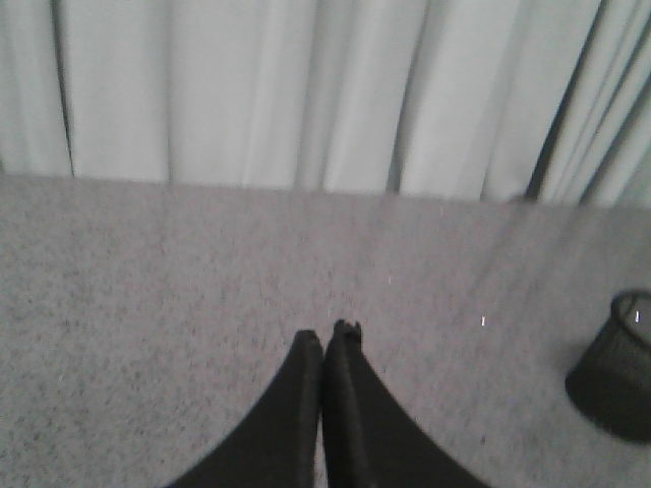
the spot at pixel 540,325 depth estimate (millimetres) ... 514
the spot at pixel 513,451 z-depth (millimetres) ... 377
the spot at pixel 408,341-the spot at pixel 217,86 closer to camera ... spot at pixel 408,341
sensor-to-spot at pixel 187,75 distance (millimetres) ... 581
